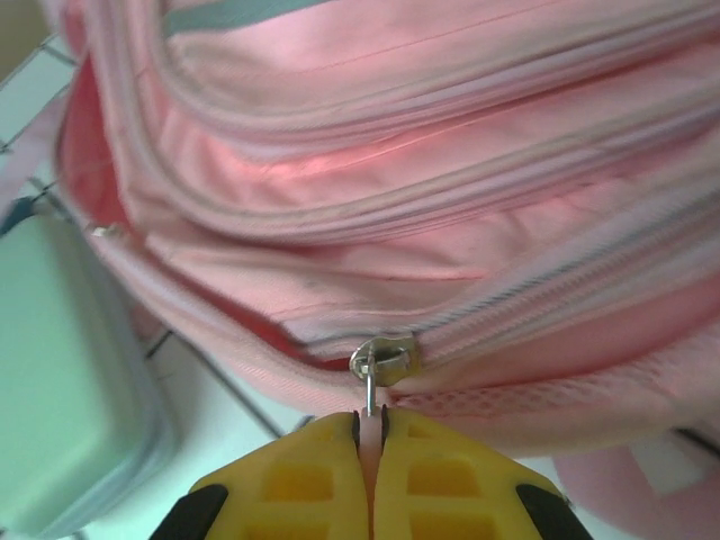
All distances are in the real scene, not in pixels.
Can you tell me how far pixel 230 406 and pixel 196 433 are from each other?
21mm

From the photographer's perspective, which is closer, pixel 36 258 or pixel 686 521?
pixel 686 521

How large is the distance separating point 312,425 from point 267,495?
20mm

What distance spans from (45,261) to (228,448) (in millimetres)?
138

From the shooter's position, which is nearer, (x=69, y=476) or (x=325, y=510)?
(x=325, y=510)

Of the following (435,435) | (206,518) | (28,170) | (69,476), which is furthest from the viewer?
(28,170)

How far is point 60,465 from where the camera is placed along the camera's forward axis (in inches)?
7.11

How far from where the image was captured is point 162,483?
8.26 inches

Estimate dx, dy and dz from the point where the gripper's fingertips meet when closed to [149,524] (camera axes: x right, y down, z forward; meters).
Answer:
(-0.099, 0.081, 0.110)

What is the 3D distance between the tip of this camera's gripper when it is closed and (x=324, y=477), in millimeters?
26

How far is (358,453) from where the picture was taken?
0.072 metres

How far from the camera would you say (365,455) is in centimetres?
7.2

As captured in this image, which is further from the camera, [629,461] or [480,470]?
[629,461]

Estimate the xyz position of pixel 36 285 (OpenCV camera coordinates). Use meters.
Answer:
(-0.165, 0.005, 0.225)

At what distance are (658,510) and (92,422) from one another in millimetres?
215

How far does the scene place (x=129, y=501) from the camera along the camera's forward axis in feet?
0.693

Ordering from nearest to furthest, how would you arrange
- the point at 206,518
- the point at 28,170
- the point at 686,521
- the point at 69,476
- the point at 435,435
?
1. the point at 206,518
2. the point at 435,435
3. the point at 686,521
4. the point at 69,476
5. the point at 28,170

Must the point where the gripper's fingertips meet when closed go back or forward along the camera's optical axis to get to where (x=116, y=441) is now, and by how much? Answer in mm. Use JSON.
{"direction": "forward", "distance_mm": 90}

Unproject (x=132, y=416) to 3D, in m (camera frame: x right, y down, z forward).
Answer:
(-0.097, 0.061, 0.188)

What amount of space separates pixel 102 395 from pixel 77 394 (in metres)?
0.013

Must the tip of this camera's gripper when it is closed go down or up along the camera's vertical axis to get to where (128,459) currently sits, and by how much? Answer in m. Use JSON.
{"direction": "down", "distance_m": 0.044}

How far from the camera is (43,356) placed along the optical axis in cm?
20.7

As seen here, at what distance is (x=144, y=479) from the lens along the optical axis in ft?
0.680

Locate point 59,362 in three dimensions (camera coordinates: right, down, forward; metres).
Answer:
(-0.138, 0.040, 0.202)

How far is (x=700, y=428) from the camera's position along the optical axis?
152mm

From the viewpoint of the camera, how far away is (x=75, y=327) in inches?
8.26
